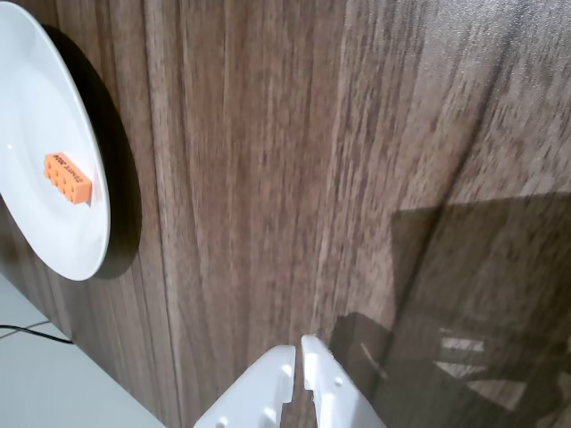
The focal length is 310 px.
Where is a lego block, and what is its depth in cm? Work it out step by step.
Position in the image: (68, 176)
Endpoints: (46, 156), (88, 200)
Size in pixels = √((88 − 46)² + (200 − 156)²) = 61 px
Real size ≈ 4.2 cm
Depth = focal length × real size / size in pixels = 310 × 4.2 / 61 = 21.3 cm
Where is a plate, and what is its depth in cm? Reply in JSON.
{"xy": [53, 242], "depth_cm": 27.3}
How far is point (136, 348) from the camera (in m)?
0.274
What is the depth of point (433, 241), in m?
0.104
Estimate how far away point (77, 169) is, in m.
0.217
